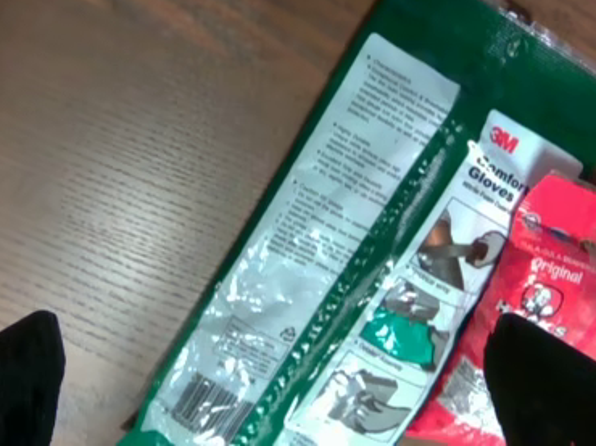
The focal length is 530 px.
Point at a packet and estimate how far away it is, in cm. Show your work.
Location: (463, 108)
Edge pixels: (266, 191), (463, 316)
Apparent span = √((463 - 266)² + (316 - 191)²) = 233 px
Physical span ≈ 12.0 cm
Distance from the camera = focal length × physical span / apparent span = 530 × 12.0 / 233 = 27.3 cm
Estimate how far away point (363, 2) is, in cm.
24.9
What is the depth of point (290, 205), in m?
0.26
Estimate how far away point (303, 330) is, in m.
0.27
